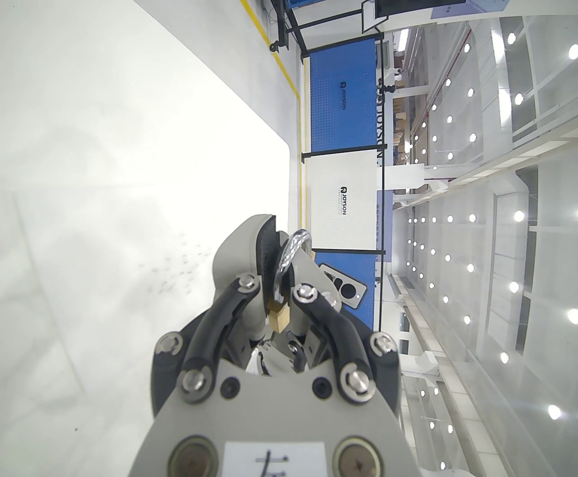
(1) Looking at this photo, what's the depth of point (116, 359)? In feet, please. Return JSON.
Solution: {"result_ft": 0.7}
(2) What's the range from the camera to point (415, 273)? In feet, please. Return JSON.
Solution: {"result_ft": 23.5}
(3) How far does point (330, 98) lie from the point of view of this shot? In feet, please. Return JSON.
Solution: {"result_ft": 9.8}
